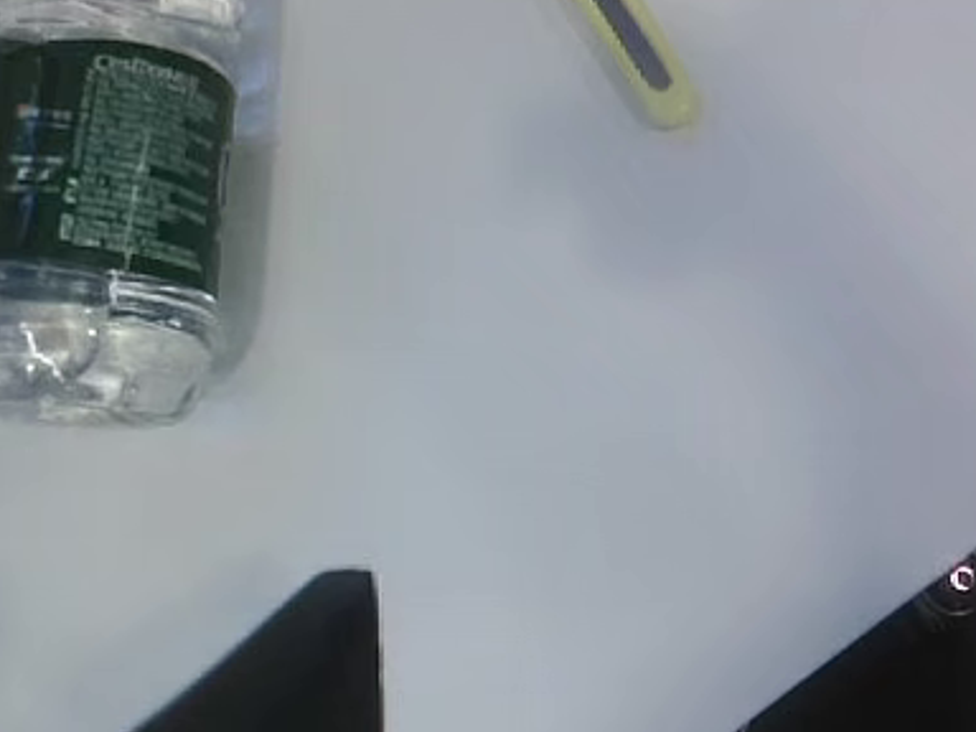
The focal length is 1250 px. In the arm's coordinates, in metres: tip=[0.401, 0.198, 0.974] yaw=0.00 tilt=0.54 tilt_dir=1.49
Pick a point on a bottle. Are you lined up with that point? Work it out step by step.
Bottle: pixel (74, 311)
Spot straight below the gripper: (621, 588)
Error right in the image: about -0.120 m
Error up in the image: about 0.060 m
Image right, in the arm's axes = (cos(yaw), sin(yaw)) = (cos(0.00), sin(0.00)) = (1.000, 0.000)
Image up, in the arm's axes = (-sin(yaw), cos(yaw)) = (0.000, 1.000)
Move = error right * image right + error up * image up = -0.120 * (1.000, 0.000) + 0.060 * (0.000, 1.000) = (-0.120, 0.060) m
Goal = tip + move = (0.401, 0.198) + (-0.120, 0.060) = (0.281, 0.258) m
Length of the move = sqrt((-0.120)^2 + 0.060^2) = 0.134 m
Lined up (within 0.02 m)? 0.134 >= 0.02, so no
